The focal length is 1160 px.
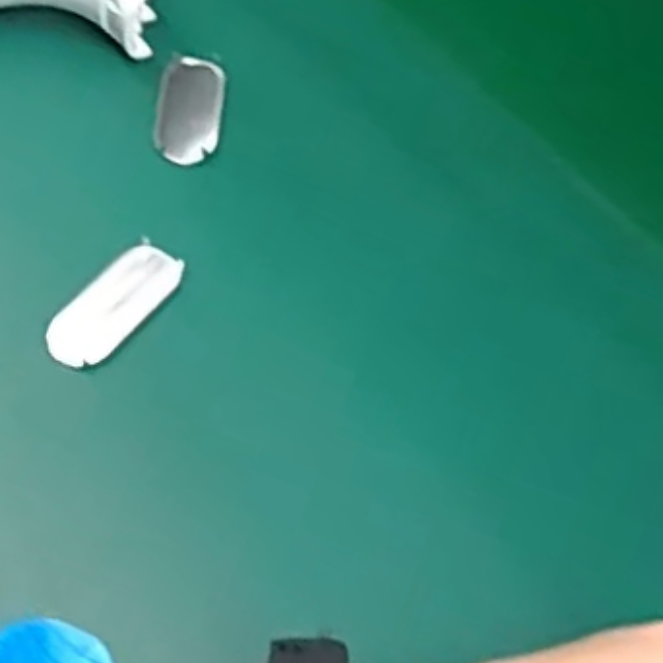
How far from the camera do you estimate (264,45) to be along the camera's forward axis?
0.492 metres

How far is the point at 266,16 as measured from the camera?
0.496 meters

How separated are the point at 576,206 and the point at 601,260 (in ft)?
0.082

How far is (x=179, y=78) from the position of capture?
0.485 m

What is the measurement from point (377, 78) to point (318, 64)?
0.026 m

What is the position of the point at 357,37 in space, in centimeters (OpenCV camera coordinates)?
(1.1, -12.8, 50.1)

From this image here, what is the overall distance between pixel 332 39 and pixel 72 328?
0.179 metres

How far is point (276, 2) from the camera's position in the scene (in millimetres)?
501

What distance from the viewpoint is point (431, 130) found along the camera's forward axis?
480mm

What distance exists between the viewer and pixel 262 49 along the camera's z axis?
49.1 cm

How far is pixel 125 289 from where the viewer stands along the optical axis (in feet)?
1.368

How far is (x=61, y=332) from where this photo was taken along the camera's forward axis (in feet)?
1.344

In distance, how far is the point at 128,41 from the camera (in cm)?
48.6

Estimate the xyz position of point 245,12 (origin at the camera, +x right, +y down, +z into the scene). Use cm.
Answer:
(-3.7, -13.8, 49.4)

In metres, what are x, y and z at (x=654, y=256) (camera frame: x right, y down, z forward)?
(0.121, -0.029, 0.448)
